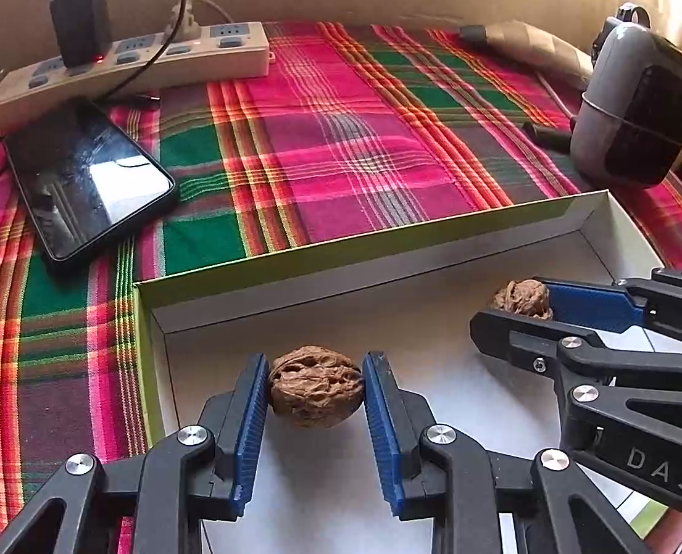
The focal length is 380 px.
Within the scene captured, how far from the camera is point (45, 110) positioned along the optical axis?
8.26 inches

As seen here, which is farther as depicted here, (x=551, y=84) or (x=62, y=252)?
(x=551, y=84)

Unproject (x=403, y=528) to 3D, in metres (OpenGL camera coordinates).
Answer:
(0.023, -0.086, -0.108)

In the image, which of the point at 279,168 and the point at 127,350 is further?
the point at 279,168

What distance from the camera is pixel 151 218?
16.7 cm

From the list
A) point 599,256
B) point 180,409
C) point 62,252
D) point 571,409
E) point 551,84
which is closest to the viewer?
point 571,409

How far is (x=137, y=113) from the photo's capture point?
22.4 cm

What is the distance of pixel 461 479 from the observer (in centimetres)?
6.6

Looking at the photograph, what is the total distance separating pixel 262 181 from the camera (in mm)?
191

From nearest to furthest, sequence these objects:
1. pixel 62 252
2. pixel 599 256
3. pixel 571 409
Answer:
pixel 571 409
pixel 62 252
pixel 599 256

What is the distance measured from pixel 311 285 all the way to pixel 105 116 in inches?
7.45

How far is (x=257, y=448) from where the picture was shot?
0.088 meters

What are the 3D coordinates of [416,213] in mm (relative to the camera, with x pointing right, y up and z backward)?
(40, 33, -194)

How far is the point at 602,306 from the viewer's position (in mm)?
130

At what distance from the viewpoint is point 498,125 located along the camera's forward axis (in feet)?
0.892

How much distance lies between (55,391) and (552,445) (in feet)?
0.667

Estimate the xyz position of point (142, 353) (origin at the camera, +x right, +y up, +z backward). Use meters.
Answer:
(-0.057, -0.023, -0.099)

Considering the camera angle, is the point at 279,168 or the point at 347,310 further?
the point at 279,168

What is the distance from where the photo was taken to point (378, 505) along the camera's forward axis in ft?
0.369

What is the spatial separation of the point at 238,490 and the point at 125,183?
6.47 inches

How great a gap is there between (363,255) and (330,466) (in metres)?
0.078

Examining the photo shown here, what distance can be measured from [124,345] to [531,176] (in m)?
0.262

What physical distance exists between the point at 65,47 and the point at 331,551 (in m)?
0.357
